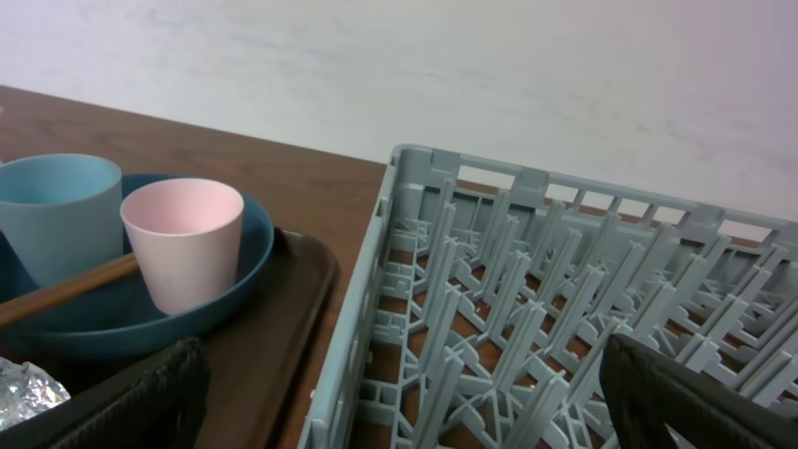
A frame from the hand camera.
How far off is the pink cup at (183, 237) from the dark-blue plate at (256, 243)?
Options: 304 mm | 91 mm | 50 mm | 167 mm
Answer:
91 mm
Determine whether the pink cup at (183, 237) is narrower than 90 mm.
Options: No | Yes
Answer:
Yes
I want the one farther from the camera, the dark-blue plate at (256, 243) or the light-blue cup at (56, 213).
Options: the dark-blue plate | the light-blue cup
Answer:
the dark-blue plate
